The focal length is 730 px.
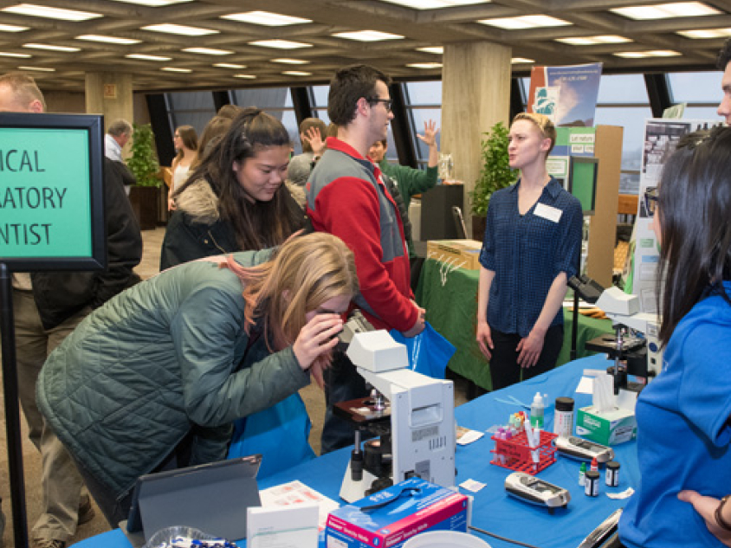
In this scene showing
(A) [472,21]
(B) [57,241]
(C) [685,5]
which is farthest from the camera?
(A) [472,21]

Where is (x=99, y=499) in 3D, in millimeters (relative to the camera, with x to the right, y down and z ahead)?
(-657, 562, 1873)

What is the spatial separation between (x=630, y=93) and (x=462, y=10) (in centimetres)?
420

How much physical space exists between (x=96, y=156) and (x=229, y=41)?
25.6 feet

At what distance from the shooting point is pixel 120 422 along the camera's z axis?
177 cm

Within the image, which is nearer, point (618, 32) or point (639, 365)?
point (639, 365)

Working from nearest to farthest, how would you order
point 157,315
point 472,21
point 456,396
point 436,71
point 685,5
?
point 157,315
point 456,396
point 685,5
point 472,21
point 436,71

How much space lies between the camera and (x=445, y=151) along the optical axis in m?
8.44

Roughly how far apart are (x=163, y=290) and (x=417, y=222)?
5.56m

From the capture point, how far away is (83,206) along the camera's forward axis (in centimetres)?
143

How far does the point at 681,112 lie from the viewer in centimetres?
331

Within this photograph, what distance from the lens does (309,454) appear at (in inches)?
78.4

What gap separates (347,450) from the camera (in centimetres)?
184

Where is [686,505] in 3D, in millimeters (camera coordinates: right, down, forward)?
(489, 353, 1070)

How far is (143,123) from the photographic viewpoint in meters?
17.8

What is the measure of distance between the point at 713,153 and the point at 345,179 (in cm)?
164

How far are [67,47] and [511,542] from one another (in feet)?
32.9

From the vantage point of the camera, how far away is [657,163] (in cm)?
308

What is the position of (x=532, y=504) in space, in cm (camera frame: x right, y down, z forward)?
(38, 52, 162)

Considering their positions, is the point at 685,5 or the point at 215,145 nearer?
the point at 215,145

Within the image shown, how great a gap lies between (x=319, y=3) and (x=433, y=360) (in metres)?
4.59

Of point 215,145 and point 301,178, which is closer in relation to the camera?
point 215,145

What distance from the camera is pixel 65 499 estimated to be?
263 cm
